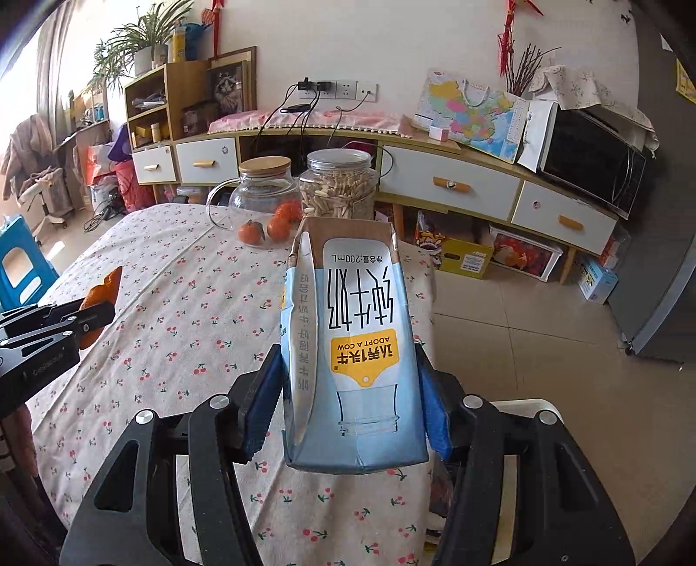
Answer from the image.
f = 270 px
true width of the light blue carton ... 5.2cm
